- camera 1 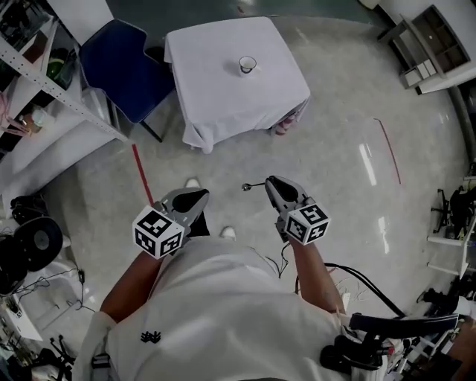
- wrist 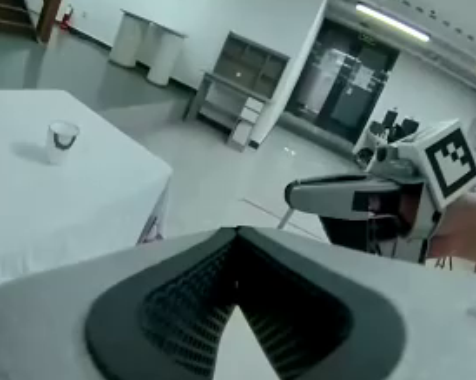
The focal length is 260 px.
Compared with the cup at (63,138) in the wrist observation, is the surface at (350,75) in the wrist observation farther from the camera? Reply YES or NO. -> YES
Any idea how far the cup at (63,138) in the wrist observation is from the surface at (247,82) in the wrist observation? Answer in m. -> 2.95
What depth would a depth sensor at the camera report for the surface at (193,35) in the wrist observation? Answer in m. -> 3.10
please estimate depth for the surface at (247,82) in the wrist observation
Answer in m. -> 3.18
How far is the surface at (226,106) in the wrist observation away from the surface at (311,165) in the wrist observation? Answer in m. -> 1.49
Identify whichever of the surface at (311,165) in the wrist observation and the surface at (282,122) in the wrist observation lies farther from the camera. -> surface at (282,122) in the wrist observation
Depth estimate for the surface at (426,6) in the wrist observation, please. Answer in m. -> 2.60
